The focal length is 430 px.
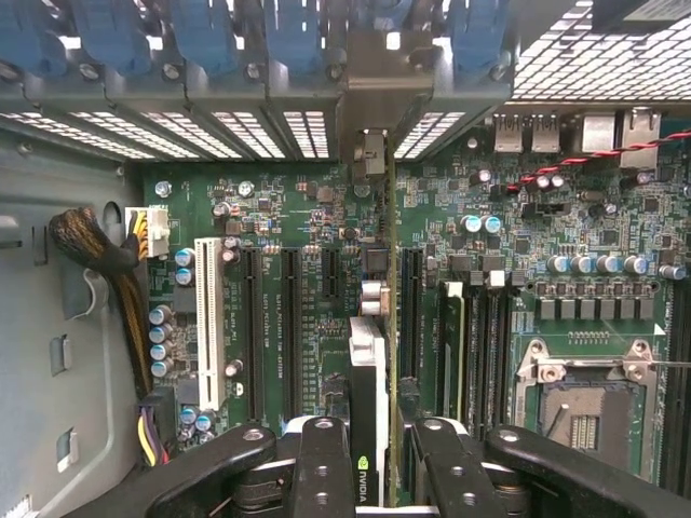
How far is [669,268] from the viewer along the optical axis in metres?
0.217

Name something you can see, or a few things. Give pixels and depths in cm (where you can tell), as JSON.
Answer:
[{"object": "green motherboard", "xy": [292, 216], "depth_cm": 21.6}, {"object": "graphics card", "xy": [368, 362]}]

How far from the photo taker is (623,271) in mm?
221

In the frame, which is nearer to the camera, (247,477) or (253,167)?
(247,477)

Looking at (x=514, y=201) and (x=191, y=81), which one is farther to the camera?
(x=514, y=201)

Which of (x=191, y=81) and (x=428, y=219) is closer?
(x=191, y=81)

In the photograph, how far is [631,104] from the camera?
0.180m

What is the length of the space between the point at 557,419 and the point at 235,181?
0.208 m

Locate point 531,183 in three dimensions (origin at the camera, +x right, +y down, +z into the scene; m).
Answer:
(0.093, -0.040, 0.209)

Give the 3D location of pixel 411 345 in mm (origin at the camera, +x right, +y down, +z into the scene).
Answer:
(35, 42, 220)

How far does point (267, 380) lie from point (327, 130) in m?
0.138

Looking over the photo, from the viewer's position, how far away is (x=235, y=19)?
0.098 metres

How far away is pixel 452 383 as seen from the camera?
21.9 centimetres

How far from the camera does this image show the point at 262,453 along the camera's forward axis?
0.096 m

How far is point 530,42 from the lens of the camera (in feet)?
0.386

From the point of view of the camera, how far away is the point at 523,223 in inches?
8.59

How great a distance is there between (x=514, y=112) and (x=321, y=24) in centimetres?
12.6

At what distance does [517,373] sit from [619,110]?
0.442ft
